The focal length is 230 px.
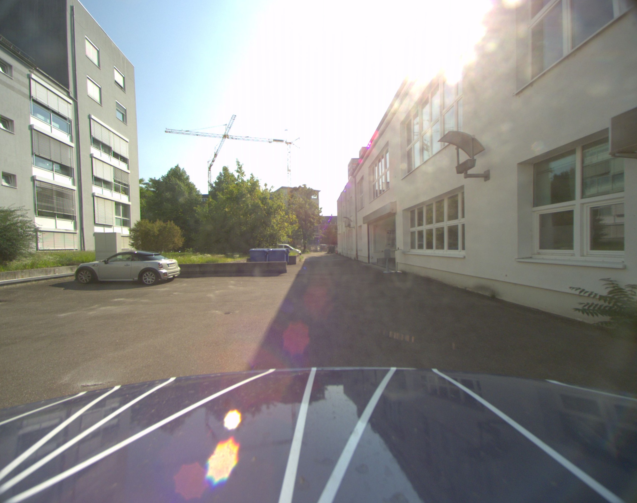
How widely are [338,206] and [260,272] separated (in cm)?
2794

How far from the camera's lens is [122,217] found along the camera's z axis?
21.5m

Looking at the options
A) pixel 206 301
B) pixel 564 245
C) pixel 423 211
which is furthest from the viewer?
pixel 423 211

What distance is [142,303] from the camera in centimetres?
695

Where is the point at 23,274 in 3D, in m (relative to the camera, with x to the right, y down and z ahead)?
(-10.88, 0.86, 8.48)

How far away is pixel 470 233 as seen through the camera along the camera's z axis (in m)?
6.69

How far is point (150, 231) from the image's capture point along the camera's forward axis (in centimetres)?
1894

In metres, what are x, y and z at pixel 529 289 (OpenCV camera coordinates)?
(4.34, 0.79, 4.93)

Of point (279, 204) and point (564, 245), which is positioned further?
point (279, 204)

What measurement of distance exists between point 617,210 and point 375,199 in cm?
1494

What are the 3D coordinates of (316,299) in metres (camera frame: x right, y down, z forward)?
(-0.08, 1.45, 7.09)

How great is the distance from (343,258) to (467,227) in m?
21.4

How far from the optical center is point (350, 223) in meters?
26.3

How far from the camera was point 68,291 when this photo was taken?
845 cm

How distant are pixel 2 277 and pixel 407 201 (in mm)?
15569

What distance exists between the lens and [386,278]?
1058cm

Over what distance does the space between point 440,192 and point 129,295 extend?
11.4 m

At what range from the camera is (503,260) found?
5603 millimetres

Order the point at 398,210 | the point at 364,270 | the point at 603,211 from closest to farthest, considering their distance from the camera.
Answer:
the point at 603,211
the point at 398,210
the point at 364,270

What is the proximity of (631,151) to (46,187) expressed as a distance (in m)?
24.3

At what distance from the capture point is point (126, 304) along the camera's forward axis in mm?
6935

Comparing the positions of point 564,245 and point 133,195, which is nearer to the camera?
point 564,245
